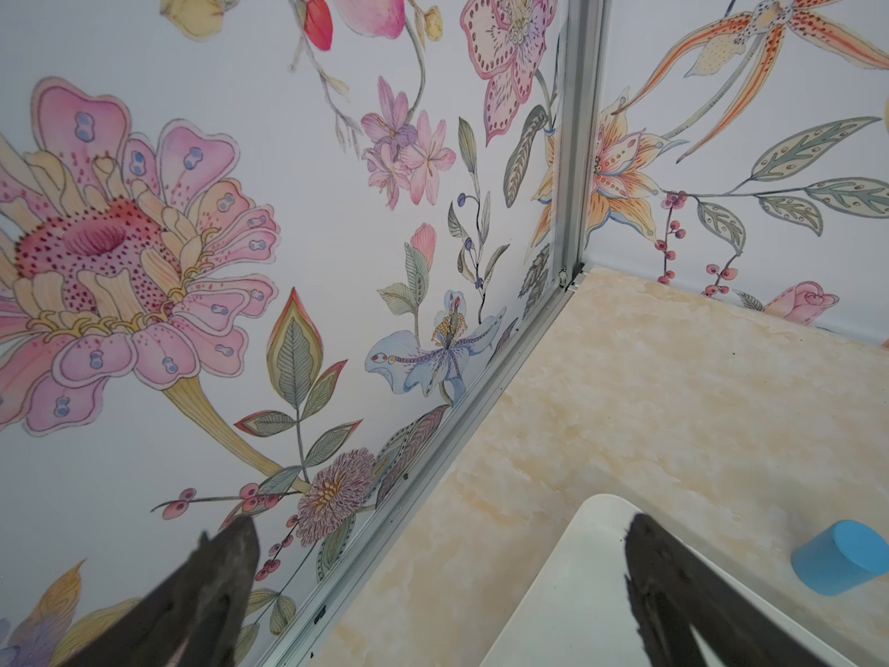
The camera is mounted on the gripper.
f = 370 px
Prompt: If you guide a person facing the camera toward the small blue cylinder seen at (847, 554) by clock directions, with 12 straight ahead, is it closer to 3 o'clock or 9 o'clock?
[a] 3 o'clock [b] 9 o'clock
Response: b

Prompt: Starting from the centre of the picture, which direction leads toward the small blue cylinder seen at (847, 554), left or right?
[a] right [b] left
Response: a

